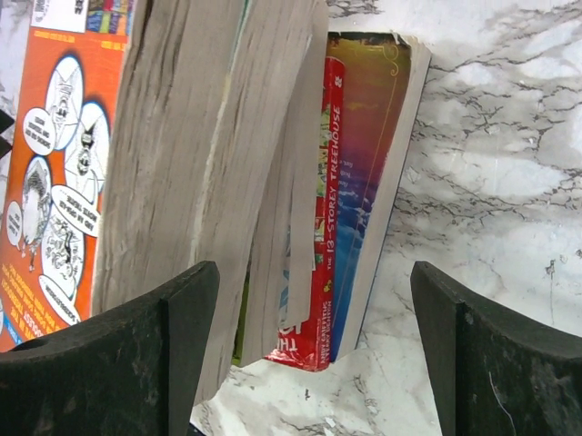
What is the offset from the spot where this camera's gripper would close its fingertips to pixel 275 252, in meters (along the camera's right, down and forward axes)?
(-0.016, 0.000, 0.074)

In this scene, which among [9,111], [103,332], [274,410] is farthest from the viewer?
[9,111]

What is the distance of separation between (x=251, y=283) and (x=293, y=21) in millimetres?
127

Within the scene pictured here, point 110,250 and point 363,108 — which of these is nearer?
point 110,250

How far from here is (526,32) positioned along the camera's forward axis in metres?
0.217

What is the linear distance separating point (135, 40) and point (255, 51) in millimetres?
42

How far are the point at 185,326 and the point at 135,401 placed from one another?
31 mm

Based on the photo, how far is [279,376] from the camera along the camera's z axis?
31.6cm

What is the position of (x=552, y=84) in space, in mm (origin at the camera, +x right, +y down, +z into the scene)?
(149, -76, 210)

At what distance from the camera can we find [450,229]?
24.2cm

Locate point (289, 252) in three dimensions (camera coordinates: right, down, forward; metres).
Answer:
(0.000, 0.020, 0.228)

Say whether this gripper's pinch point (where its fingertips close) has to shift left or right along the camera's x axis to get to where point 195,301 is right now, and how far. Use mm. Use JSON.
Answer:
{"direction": "left", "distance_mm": 38}

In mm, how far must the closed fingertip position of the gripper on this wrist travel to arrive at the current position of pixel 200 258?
43

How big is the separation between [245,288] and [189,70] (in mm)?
115

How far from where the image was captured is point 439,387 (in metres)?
0.110

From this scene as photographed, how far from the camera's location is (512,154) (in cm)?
22.2

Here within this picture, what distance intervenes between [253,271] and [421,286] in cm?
10.4

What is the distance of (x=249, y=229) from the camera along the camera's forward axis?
0.558 ft

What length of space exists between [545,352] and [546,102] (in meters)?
0.206

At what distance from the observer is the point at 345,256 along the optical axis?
24.7 centimetres

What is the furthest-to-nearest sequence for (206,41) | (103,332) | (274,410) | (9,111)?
(9,111) → (274,410) → (206,41) → (103,332)

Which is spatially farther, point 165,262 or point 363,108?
point 363,108

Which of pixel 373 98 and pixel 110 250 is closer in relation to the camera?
pixel 110 250

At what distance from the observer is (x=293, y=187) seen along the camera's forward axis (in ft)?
0.749

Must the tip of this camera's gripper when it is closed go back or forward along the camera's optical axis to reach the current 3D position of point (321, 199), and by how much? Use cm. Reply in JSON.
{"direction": "forward", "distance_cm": 9.5}

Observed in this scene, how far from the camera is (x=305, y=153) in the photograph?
0.235 meters

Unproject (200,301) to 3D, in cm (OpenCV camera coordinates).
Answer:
(-2.9, 2.7, 13.2)
